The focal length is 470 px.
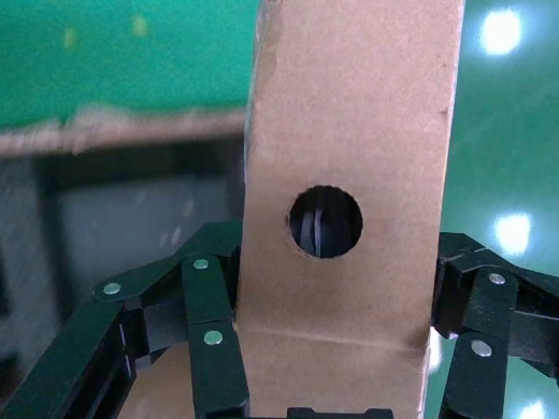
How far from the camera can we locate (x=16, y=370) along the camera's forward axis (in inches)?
19.49

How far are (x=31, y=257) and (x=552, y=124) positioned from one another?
0.648 m

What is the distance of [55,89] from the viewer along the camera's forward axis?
1.619 ft

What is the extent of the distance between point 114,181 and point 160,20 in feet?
0.662

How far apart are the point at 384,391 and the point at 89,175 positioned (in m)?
0.529

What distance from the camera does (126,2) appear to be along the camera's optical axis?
498 mm

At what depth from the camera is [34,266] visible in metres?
0.478

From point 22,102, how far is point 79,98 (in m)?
0.056

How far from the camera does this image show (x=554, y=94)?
606mm

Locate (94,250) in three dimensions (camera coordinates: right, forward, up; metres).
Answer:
(-0.231, 0.591, -0.051)

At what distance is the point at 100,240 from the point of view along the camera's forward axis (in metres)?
0.590

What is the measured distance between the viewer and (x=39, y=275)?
1.578 feet

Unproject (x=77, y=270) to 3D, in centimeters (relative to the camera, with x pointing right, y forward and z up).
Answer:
(-24.7, 58.2, -7.4)

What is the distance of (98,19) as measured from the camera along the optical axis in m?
0.494

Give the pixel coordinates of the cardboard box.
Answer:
(352, 128)
